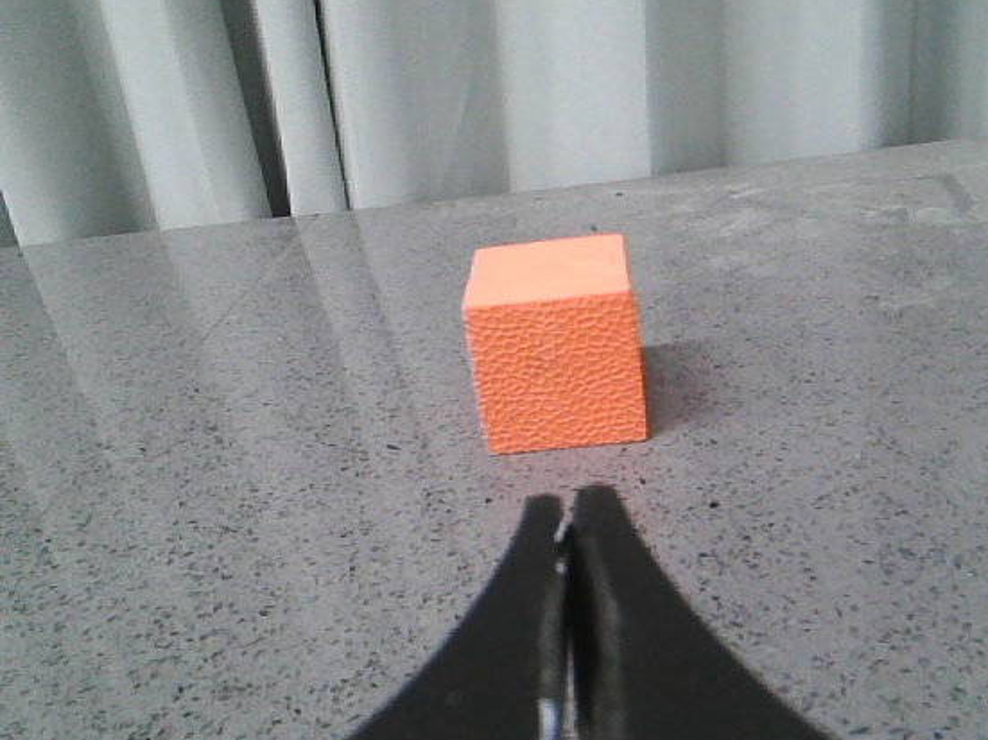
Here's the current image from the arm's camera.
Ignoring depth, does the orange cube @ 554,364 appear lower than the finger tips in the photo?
no
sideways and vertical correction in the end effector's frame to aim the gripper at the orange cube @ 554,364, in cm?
left by 0.9 centimetres, down by 5.3 centimetres
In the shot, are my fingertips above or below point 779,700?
above
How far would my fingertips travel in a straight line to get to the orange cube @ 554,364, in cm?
around 19.3 centimetres
